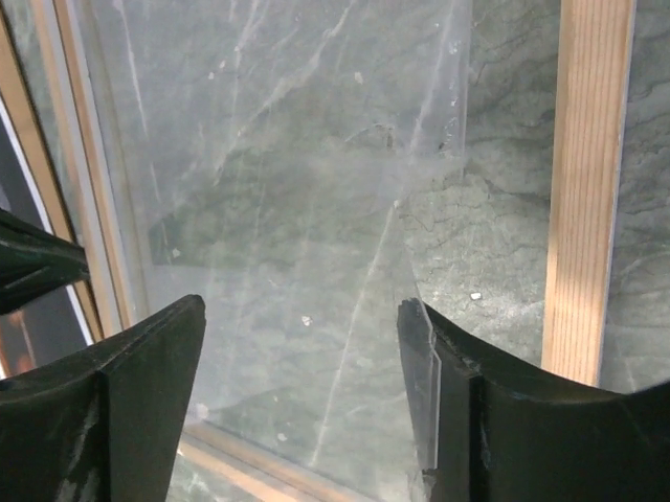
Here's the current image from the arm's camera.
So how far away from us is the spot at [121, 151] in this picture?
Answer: 31.1 cm
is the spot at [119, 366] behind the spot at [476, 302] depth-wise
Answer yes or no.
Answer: no
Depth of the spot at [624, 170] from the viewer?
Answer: 15.7 cm
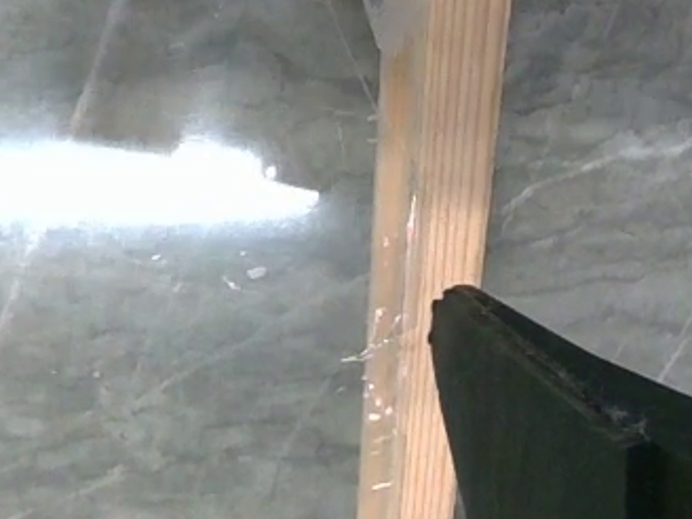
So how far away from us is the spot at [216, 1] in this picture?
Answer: 17.7 cm
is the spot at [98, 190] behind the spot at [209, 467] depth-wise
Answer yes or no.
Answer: no
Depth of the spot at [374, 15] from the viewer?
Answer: 18.0 cm
